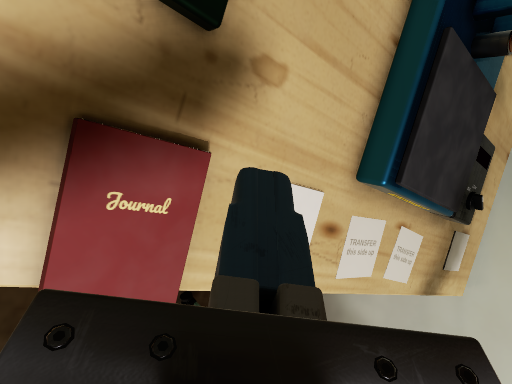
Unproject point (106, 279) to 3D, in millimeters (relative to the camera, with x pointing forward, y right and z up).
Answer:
(256, -121, -71)

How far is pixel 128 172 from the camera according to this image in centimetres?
24.9

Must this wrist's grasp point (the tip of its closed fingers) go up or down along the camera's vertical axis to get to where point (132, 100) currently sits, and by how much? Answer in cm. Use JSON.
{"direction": "up", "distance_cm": 8.0}

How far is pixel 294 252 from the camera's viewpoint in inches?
3.51

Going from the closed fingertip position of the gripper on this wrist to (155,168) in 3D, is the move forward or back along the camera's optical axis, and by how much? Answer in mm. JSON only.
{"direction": "forward", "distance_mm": 130}

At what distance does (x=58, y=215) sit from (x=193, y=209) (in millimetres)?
105

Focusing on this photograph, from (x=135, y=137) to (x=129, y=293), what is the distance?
0.433 feet

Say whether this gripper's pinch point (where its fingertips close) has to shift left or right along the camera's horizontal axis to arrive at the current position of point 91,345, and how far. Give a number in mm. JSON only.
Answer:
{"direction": "left", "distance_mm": 29}

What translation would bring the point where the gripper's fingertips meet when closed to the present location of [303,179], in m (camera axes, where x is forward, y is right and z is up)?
(0.266, 0.060, 0.021)

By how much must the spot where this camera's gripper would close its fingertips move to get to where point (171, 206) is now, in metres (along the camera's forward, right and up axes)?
(0.145, -0.074, -0.007)

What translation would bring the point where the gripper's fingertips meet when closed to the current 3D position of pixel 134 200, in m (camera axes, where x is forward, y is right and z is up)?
(0.125, -0.098, -0.001)

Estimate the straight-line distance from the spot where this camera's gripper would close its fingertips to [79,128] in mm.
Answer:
162

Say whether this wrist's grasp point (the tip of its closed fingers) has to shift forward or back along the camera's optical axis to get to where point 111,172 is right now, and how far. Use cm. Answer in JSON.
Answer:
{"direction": "forward", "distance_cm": 11.0}

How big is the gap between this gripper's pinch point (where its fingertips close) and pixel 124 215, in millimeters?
162

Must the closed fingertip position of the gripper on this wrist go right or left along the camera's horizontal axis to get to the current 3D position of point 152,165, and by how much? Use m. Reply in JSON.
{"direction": "left", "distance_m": 0.085}

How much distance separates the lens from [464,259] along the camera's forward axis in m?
0.810

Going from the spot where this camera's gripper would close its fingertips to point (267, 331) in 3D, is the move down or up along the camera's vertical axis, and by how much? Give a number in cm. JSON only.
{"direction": "down", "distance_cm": 2.2}

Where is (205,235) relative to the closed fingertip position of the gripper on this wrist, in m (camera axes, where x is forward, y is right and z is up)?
(0.196, -0.052, -0.039)

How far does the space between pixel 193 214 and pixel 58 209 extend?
10.6 centimetres

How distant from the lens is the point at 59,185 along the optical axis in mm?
240
